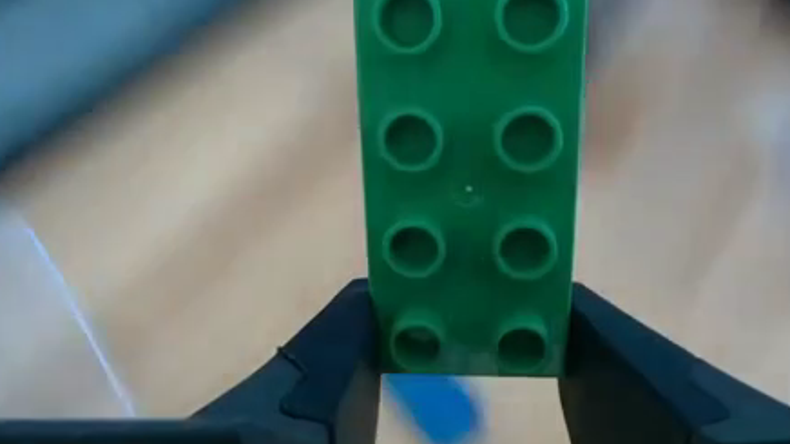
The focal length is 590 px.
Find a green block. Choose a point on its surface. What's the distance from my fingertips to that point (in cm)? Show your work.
Where the fingertips would meet: at (471, 314), depth ≈ 11.0 cm
Green block: at (470, 24), depth ≈ 7.7 cm
Forward = object depth - fingertip depth = 7.7 - 11.0 = -3.3 cm
Right of the fingertips ≈ -0.3 cm
Down from the fingertips ≈ -4.4 cm
Straight-line distance = √(forward² + right² + down²) = √((-3.3)² + (-0.3)² + (-4.4)²) = 5.5 cm
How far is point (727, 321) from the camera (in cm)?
38.8
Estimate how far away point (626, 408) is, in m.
0.07
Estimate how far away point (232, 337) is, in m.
0.34
